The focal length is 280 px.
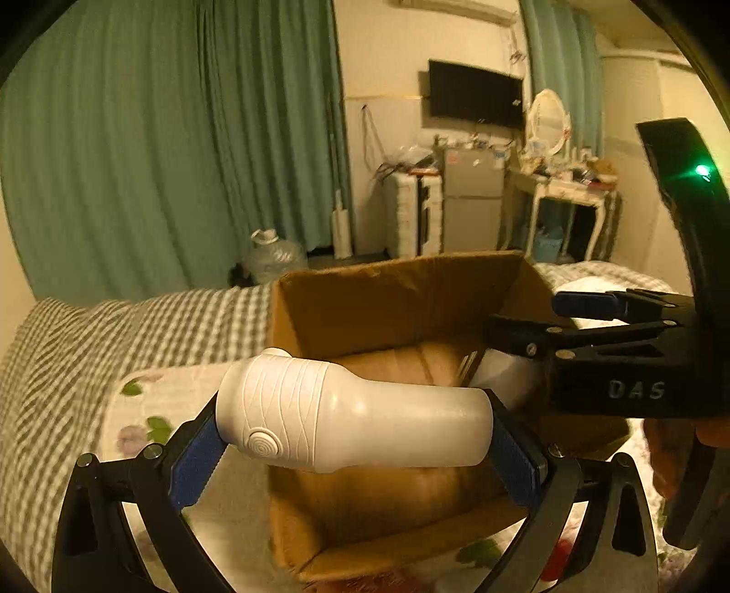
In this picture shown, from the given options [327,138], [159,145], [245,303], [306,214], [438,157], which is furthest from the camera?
[306,214]

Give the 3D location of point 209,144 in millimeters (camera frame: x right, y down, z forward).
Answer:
(-981, -1137, 1475)

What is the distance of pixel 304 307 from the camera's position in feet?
0.685

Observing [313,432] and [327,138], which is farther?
[327,138]

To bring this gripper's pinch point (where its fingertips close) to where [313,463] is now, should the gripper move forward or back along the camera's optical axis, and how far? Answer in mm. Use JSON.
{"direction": "back", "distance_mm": 47}

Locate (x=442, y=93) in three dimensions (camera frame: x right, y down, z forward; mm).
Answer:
(581, -1428, 1356)

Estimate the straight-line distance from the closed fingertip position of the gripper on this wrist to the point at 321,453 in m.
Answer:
0.050

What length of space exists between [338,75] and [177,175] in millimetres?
1198

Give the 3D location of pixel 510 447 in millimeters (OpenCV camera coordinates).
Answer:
(51, 44, 73)

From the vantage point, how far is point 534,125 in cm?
136.3

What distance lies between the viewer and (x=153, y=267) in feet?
3.323

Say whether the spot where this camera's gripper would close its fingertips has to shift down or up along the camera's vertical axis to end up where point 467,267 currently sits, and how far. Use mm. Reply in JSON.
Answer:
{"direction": "up", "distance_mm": 72}

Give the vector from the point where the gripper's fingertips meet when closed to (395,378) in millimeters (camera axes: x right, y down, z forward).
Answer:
(40, 29, 129)

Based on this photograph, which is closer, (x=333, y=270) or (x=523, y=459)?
(x=523, y=459)

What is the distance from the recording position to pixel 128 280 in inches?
34.25

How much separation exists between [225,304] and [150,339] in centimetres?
12.2

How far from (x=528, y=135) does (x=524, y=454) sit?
222.9 centimetres

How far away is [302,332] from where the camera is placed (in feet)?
0.754

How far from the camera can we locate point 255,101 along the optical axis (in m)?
1.444

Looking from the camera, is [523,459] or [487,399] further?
[487,399]

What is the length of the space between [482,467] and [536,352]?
0.157 m

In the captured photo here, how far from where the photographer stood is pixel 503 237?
1887 millimetres

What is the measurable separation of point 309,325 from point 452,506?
190 millimetres

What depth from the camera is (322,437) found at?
83mm

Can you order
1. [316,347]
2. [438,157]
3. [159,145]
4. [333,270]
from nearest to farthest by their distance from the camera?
[333,270] < [316,347] < [159,145] < [438,157]

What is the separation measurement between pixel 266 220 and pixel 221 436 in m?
2.102

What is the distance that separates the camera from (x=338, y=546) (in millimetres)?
152
